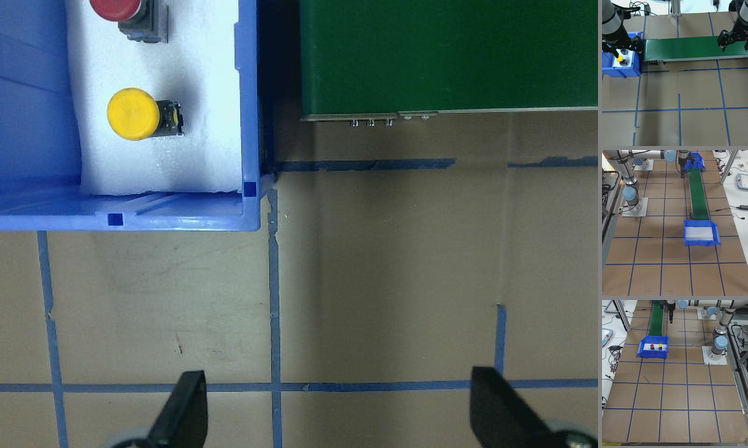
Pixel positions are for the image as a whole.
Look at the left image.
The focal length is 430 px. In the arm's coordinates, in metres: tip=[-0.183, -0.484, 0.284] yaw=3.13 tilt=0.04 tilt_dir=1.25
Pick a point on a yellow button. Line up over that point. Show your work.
Yellow button: at (130, 113)
Going straight down, the gripper lands at: (317, 240)
Error right in the picture ≈ -0.142 m
Error up in the picture ≈ 0.116 m
Picture right, in the arm's axes = (cos(yaw), sin(yaw)) = (cos(3.13), sin(3.13)) = (-1.000, 0.012)
Picture up, in the arm's axes = (-sin(yaw), cos(yaw)) = (-0.012, -1.000)
Move = error right × picture right + error up × picture up = -0.142 × (-1.000, 0.012) + 0.116 × (-0.012, -1.000) = (0.141, -0.118) m
New position = tip + move = (-0.183, -0.484) + (0.141, -0.118) = (-0.042, -0.602) m
Length of the move = √(0.141² + (-0.118)²) = 0.184 m
Lined up to begin with (within 0.02 m)? 0.184 ≥ 0.02, so no
